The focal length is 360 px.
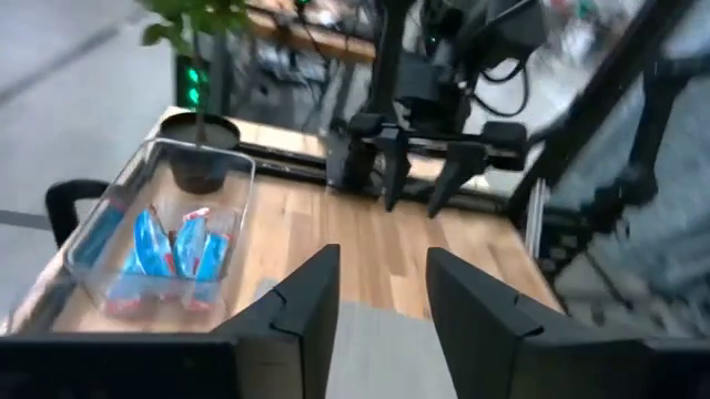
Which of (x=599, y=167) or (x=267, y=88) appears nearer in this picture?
(x=599, y=167)

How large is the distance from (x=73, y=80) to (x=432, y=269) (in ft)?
9.868

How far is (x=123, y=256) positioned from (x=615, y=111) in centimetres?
81.8

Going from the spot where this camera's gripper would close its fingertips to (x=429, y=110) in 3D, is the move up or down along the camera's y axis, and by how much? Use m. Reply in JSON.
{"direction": "up", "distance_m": 0.113}

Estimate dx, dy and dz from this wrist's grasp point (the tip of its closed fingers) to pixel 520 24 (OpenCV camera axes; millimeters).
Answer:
(142, -184, 222)

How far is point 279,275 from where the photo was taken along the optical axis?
0.527 meters

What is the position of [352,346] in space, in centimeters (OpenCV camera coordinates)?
(-0.7, 18.9, 47.0)

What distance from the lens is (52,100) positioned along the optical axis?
210.4cm

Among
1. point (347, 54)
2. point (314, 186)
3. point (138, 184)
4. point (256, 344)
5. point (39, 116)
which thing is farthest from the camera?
point (39, 116)

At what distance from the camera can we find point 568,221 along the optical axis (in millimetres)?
854

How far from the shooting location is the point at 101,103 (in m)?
2.205

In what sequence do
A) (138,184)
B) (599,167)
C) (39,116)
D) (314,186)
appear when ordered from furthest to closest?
(39,116) > (599,167) > (314,186) > (138,184)

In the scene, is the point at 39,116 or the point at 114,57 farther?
the point at 114,57

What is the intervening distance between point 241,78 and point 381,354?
2499 mm

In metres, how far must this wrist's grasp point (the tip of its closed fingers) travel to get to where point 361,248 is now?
0.512

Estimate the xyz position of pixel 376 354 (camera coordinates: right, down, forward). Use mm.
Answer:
(25, 200, 471)

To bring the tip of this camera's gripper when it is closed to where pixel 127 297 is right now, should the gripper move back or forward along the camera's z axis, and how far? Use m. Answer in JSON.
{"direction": "forward", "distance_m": 0.284}

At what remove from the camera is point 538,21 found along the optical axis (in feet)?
1.105

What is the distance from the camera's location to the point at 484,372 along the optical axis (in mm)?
69

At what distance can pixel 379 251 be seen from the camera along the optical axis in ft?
2.054

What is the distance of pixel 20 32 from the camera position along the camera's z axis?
2.583m

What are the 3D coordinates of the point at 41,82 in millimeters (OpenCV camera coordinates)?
(-1952, -741, 2197)

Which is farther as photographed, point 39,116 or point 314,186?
point 39,116

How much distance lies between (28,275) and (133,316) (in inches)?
50.70

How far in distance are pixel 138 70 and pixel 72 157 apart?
1168 mm

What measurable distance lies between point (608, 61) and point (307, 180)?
1.864ft

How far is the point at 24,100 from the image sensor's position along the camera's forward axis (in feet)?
6.677
